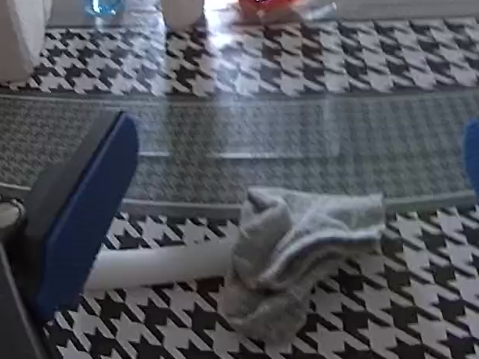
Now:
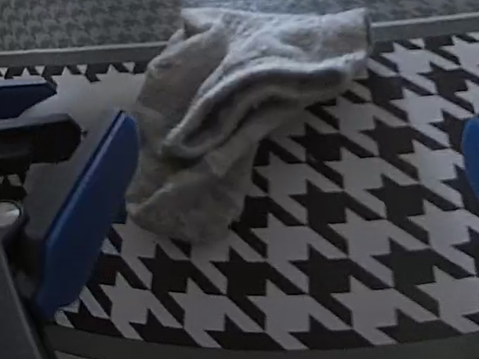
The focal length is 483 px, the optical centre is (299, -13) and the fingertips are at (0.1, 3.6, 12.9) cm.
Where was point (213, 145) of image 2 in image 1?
[293, 281]
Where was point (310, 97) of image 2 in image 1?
[350, 253]
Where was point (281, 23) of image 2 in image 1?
[325, 202]
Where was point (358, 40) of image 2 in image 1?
[380, 216]
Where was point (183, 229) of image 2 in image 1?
[269, 333]
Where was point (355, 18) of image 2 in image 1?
[376, 201]
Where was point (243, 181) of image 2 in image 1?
[305, 303]
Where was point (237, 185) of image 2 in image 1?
[302, 306]
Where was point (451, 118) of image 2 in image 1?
[435, 265]
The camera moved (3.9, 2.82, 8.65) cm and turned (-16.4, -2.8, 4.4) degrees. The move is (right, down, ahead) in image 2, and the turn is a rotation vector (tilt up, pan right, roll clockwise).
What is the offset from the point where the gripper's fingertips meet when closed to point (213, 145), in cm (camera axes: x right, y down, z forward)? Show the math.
Same point in image 1: (293, 281)
Lens distortion: large, but it has little effect on this depth
Without the rotation = (293, 281) rotated by (16.4, 2.8, -4.4) degrees = (331, 115)
Parallax in x = 331 − 213 = 118 px
Pixels from centre = 331 − 299 = 32 px
Depth = (focal length × move right − pixels from centre × move ahead) / parallax = (483 × 3.9 − 32 × 8.65) / 118 = (1883.7 − 276.8) / 118 = 1606.9 / 118 = 13.6 cm
Right of the camera ≈ -2.5 cm
Down from the camera ≈ 4.7 cm
Offset = (right, down, depth) − fingertips = (-2.5, 4.7, 13.6) − (0.1, 3.6, 12.9) = (-2.6, 1.1, 0.7) cm
Would closing now pinch that exact spot? maybe
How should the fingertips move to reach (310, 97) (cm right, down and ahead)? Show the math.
Same point in image 1: (350, 253)
Lens distortion: too large to triangulate
Estimated depth ≈ 14.0 cm
Right of the camera = (x − centre x) × depth / focal length = (310 − 299) × 14.0 / 483 = 0.3 cm
Down from the camera = (y − centre y) × depth / focal length = (97 − (-13)) × 14.0 / 483 = 3.2 cm
Offset = (right, down, depth) − fingertips = (0.3, 3.2, 14.0) − (0.1, 3.6, 12.9) = (0.2, -0.4, 1.1) cm
Would closing now pinch that exact spot? maybe
